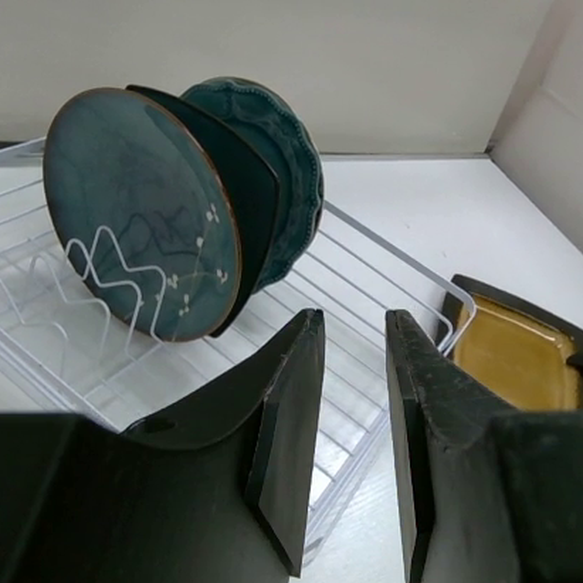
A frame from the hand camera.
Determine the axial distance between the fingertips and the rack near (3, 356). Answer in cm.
about 12.0 cm
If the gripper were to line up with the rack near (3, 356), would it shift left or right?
left
